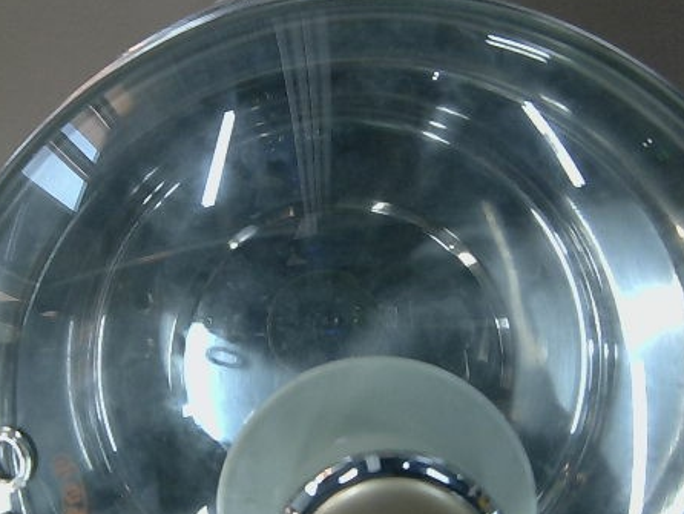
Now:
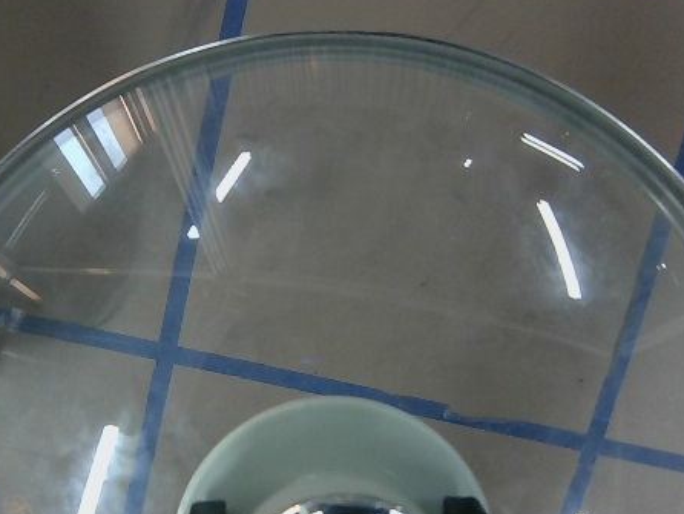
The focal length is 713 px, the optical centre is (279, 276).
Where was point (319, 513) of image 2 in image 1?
moved
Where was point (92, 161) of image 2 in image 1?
moved
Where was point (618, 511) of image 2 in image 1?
out of view
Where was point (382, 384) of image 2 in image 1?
out of view
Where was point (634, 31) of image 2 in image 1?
out of view
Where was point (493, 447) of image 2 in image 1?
out of view
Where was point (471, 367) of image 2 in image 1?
out of view
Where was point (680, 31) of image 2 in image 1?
out of view
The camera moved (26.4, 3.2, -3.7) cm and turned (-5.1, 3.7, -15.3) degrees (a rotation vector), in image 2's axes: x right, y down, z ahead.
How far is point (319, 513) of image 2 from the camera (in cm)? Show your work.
Same point in image 1: it moved, so can't triangulate
Depth ~ 13.2 cm
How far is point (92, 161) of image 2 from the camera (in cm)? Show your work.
Same point in image 1: it moved, so can't triangulate
Depth ~ 21.1 cm
